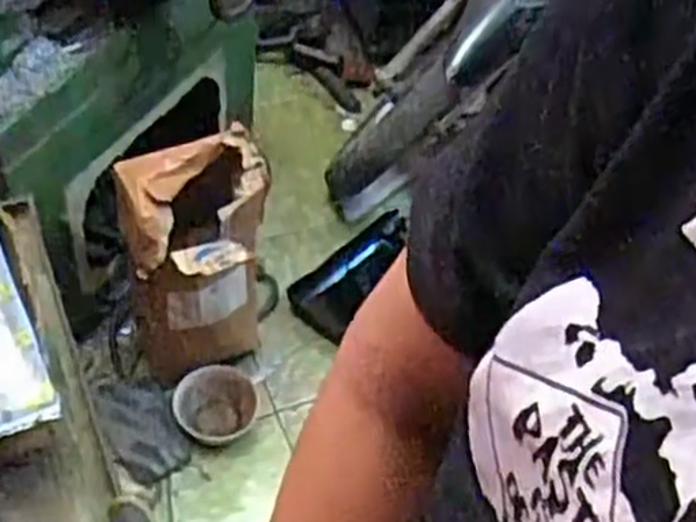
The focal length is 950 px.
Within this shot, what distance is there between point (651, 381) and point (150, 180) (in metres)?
1.194

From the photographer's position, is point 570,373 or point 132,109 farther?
point 132,109

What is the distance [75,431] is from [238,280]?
76.7cm

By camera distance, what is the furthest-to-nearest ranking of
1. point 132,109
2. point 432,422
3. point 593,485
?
point 132,109 > point 432,422 > point 593,485

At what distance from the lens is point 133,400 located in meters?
1.622

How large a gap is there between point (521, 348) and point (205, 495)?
1367 millimetres

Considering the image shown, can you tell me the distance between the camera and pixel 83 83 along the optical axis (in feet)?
4.626

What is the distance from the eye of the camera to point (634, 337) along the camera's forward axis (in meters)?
0.262

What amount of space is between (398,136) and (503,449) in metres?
1.465

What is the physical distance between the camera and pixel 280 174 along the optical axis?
6.515 ft

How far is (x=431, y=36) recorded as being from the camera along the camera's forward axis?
1.799 m

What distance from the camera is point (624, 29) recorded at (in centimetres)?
158.5

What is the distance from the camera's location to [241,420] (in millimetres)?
1606

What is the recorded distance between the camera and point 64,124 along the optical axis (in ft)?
4.647

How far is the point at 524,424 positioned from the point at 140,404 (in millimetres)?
1406

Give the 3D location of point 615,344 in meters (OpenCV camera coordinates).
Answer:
(0.074, 0.023, 0.267)

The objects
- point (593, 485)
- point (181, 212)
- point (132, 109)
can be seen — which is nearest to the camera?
point (593, 485)

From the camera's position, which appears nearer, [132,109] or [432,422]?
[432,422]

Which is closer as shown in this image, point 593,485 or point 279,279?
point 593,485

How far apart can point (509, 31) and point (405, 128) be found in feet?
0.789

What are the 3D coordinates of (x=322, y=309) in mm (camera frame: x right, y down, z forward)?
(-49, 94, 1844)

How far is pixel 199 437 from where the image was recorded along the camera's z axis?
5.123 ft

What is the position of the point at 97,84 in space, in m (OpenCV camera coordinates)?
(-0.381, -0.268, 1.430)
